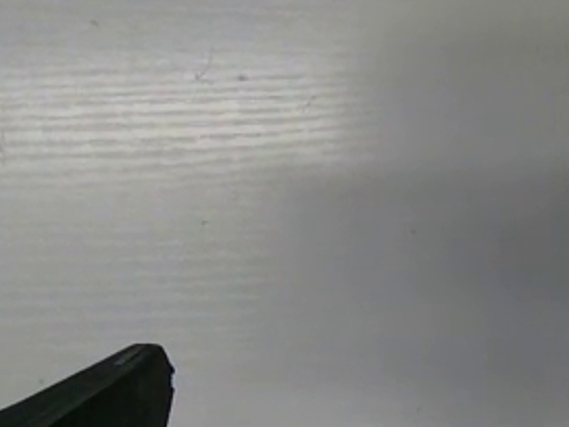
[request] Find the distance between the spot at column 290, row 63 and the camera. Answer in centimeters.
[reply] 31 cm
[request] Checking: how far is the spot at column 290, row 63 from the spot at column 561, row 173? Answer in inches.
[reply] 4 in
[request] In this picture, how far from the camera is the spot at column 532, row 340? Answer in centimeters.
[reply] 31 cm
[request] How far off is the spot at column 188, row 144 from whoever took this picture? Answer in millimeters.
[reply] 315 mm
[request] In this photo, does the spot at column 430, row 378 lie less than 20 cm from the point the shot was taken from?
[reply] nope
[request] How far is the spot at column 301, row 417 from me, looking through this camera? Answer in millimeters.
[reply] 323 mm
